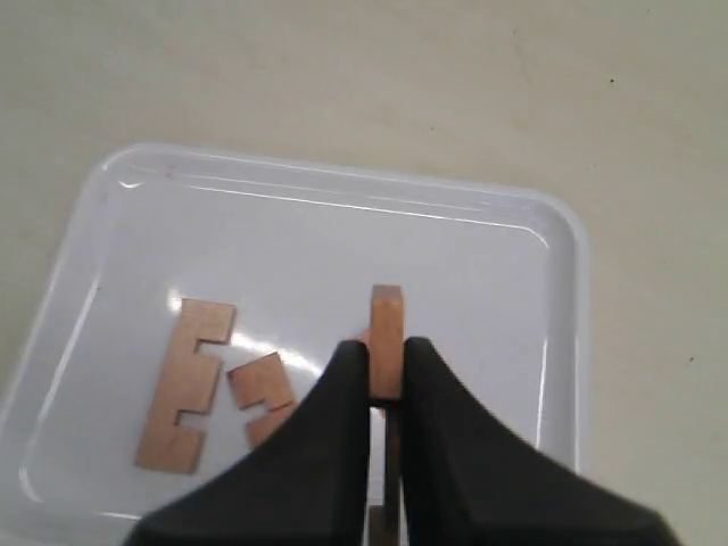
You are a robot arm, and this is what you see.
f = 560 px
[request] How far is the stick at x=387, y=328 from me, looking through this camera? Answer in cm. Number only.
[reply] 11.3
[request] Compare the depth of the surface at x=150, y=39 and the surface at x=402, y=373; which is closer to the camera?
[reply] surface at x=402, y=373
[request] How do the surface at x=503, y=265 and the surface at x=424, y=424 compare, which is closer to the camera?
[reply] surface at x=424, y=424
[request] depth from camera for the surface at x=584, y=460
Answer in cm. Number only.
[reply] 25.8
[request] What's the distance from my viewpoint to the surface at x=612, y=263? Answer in cm. Number only.
[reply] 29.5
[request] What's the camera's distance to the surface at x=263, y=173? Answer in cm. Number only.
[reply] 30.3
